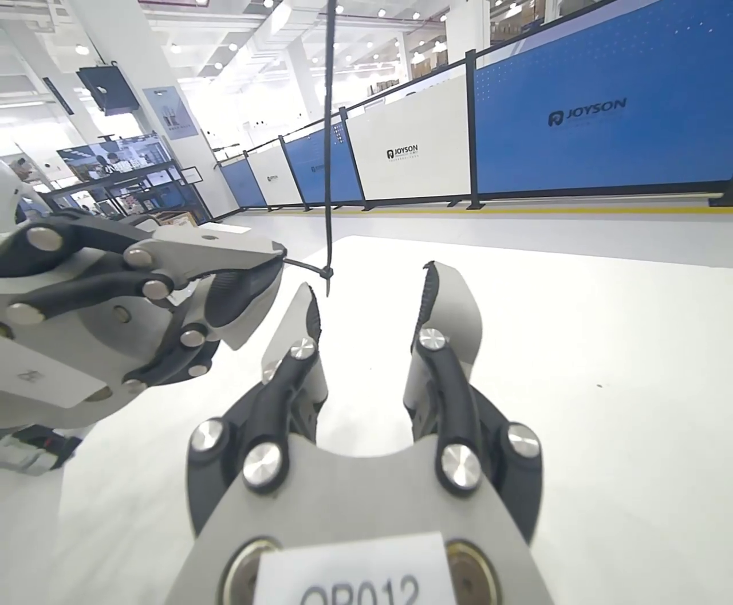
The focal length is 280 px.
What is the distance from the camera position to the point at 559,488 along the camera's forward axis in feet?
0.55

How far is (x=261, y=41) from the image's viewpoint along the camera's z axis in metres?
5.27

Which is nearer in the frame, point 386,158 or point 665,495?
point 665,495

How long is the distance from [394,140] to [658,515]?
283.9 centimetres

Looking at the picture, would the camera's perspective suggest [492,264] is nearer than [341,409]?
No

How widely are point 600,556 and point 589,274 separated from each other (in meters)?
0.29

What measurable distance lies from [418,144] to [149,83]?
4.41 meters

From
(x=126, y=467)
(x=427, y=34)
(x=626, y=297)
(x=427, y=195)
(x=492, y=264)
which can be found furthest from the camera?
(x=427, y=34)

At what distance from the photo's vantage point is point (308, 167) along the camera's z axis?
346.4cm

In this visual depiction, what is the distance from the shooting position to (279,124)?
19.719ft

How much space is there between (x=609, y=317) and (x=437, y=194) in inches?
99.64

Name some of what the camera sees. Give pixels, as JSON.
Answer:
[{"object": "zip tie", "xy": [327, 172]}]

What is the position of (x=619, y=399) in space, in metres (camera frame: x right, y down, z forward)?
(0.192, 0.086, 0.201)

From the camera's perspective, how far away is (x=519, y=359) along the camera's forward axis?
25.1cm

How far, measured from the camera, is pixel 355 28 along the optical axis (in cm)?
513.8

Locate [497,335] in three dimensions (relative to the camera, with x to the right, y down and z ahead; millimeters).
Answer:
(138, 51, 282)

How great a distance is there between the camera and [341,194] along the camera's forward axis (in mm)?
3336

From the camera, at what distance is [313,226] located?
3.11 metres
